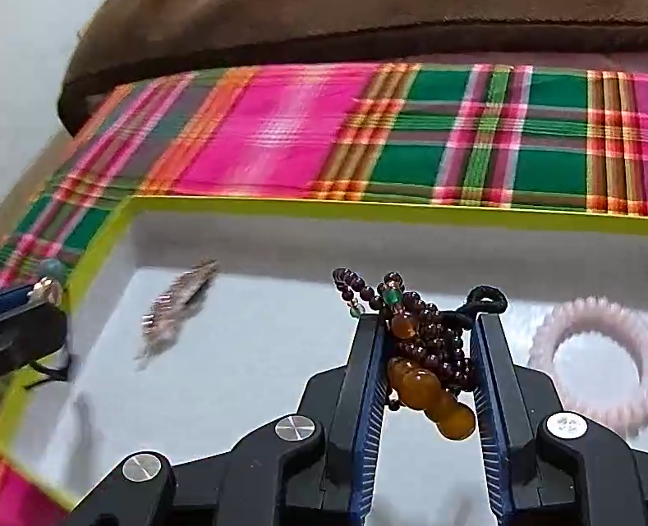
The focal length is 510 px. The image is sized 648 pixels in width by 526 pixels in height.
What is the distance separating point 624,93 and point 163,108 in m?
0.337

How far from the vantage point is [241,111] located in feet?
1.133

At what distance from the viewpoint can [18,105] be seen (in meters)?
1.262

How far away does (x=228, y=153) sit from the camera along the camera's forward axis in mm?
318

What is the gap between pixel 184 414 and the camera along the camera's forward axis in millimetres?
207

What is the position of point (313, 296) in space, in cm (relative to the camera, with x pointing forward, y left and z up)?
(22.7, 0.5, -1.5)

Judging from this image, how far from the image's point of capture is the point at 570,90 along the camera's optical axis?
0.268 m

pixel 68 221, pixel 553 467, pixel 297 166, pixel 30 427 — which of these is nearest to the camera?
pixel 553 467

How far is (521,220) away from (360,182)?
0.103 m

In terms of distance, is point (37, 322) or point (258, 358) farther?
point (258, 358)

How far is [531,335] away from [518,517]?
0.130 m

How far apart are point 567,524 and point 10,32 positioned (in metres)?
1.626

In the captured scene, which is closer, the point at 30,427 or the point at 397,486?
the point at 397,486

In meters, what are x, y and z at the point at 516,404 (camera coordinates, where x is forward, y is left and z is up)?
(0.085, -0.034, -0.026)

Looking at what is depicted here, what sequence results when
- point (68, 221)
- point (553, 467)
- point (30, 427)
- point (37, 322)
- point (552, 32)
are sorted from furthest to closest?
1. point (552, 32)
2. point (68, 221)
3. point (30, 427)
4. point (37, 322)
5. point (553, 467)

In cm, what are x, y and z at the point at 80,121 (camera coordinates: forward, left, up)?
(88.6, 48.8, 25.6)

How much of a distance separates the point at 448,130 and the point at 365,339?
0.649 feet

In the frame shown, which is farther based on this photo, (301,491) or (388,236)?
(388,236)

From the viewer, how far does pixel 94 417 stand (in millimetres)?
217

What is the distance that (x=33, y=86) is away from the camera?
50.93 inches

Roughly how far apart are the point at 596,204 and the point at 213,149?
0.777 ft

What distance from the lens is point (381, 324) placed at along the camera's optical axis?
0.118 m

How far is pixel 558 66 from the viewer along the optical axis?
493 millimetres
